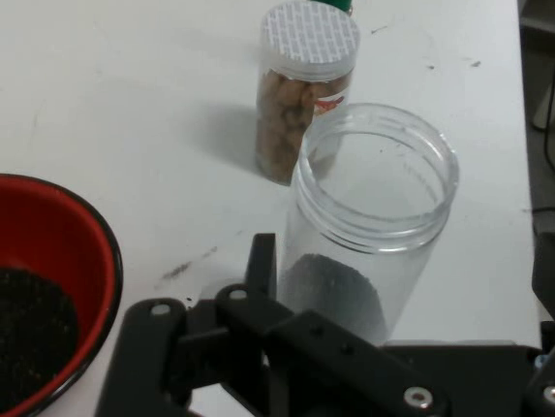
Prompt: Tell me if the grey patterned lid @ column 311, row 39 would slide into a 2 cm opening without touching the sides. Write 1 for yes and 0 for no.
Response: 0

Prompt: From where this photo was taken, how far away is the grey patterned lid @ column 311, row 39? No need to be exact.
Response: I'd estimate 37 cm.

